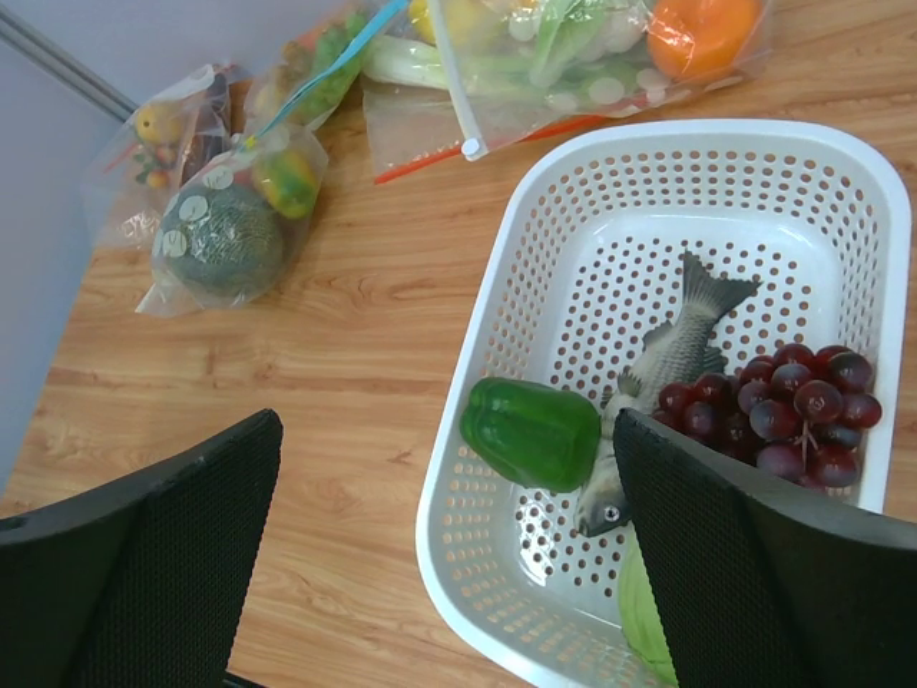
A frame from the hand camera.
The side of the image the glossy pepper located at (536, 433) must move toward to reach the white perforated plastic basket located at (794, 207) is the right.
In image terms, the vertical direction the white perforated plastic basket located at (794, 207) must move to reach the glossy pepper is down.
